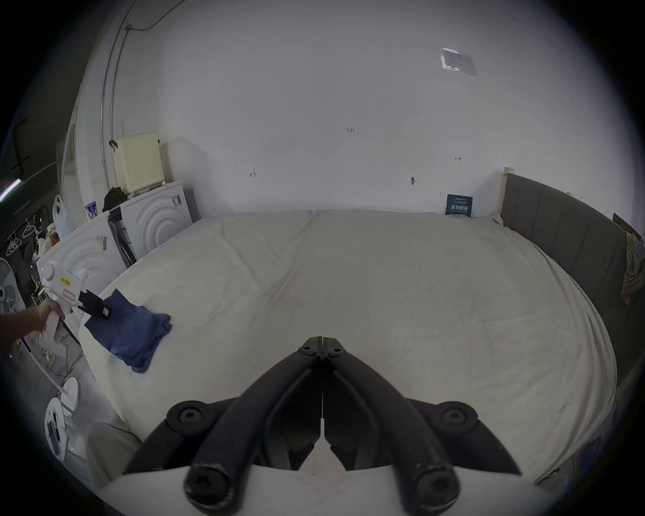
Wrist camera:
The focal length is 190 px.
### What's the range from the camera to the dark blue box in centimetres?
Somewhere near 92.7 cm.

